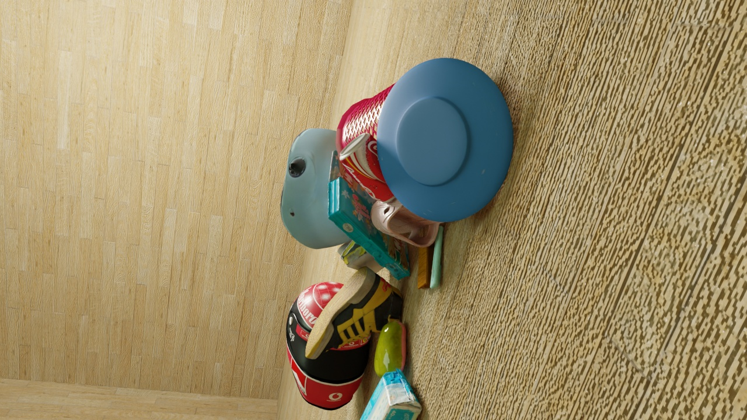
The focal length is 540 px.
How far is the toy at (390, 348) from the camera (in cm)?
98.5
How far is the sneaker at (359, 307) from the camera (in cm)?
108.3
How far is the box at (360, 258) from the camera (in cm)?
109.9
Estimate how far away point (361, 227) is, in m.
1.00
